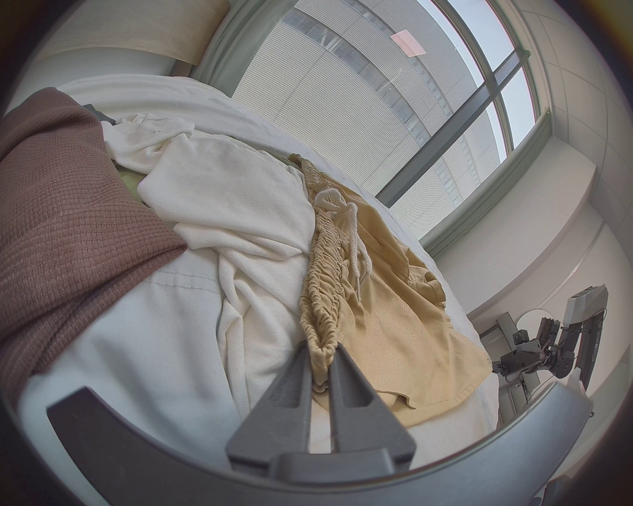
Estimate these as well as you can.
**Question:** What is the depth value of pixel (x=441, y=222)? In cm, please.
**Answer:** 155.3

